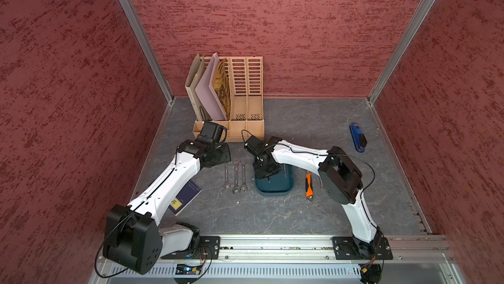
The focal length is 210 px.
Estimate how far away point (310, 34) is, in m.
0.961
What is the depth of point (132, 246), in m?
0.400
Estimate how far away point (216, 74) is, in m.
0.948
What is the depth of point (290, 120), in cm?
113.7
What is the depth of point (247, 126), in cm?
101.2
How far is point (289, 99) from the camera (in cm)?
123.5
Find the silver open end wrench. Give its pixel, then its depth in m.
(244, 187), 0.897 m
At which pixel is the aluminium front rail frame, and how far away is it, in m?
(242, 257), 0.746 m
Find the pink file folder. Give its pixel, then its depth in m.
(207, 96), 0.934 m
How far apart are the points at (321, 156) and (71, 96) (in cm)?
74.0
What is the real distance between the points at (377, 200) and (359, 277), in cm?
29.0
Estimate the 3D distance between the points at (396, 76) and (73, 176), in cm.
136.0
